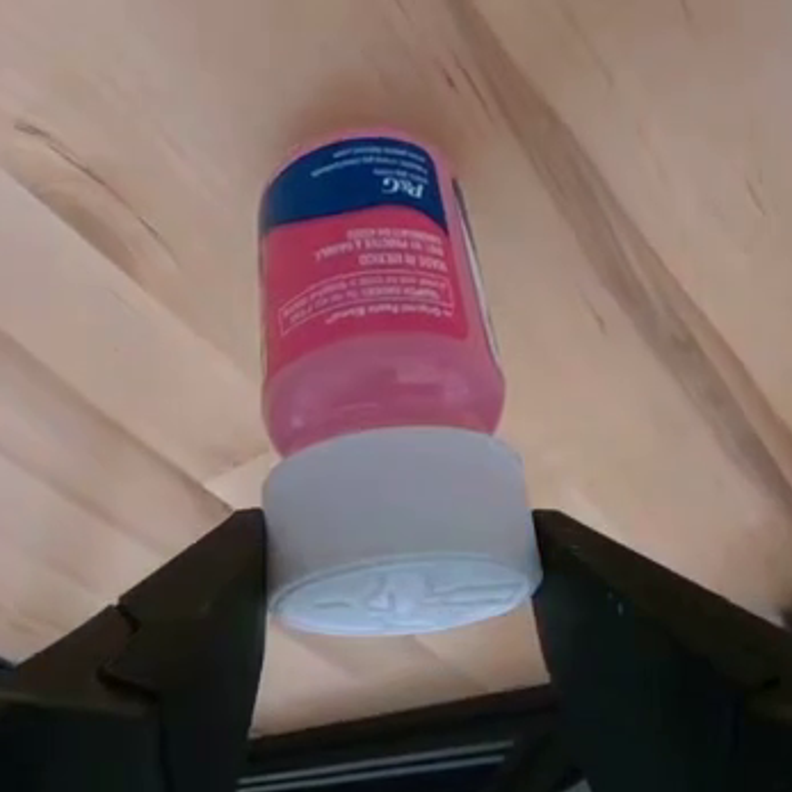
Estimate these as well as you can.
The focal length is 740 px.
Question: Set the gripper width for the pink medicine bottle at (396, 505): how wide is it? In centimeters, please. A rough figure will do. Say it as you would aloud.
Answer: Three centimetres

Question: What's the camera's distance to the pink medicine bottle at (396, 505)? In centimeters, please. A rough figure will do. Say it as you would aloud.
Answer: Nine centimetres

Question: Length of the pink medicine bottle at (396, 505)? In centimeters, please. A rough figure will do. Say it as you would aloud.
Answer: Eight centimetres

